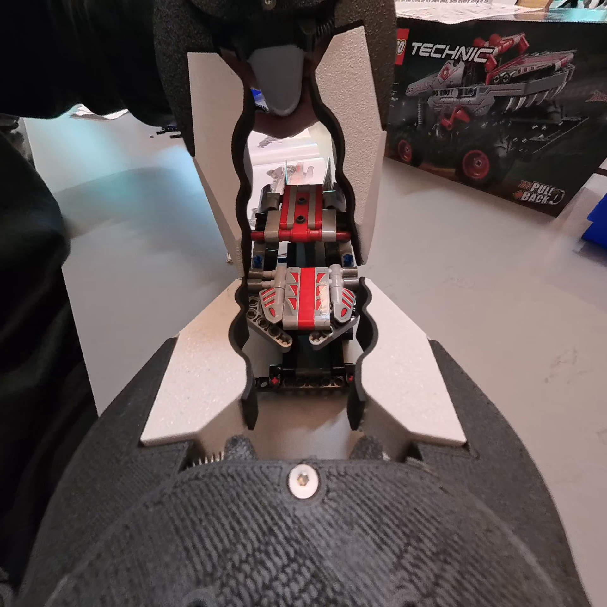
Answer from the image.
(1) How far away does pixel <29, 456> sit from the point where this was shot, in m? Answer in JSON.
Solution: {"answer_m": 0.211}
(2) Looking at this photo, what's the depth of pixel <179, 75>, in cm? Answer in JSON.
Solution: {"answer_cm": 11.4}
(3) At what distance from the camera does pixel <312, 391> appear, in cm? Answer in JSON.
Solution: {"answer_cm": 17.3}
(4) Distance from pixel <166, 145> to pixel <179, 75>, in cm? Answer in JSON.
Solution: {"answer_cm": 42.9}
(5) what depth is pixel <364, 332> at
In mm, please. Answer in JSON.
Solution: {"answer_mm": 104}
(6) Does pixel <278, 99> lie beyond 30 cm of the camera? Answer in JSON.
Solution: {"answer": false}
